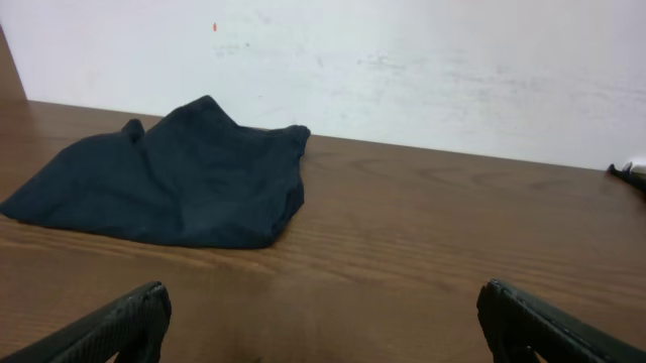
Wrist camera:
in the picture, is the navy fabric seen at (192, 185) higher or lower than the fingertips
higher
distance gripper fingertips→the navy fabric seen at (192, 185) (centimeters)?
31.3
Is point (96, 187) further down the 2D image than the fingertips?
no
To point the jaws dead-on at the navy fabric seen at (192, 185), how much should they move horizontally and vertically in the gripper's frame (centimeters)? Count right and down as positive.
-15.0, 9.3
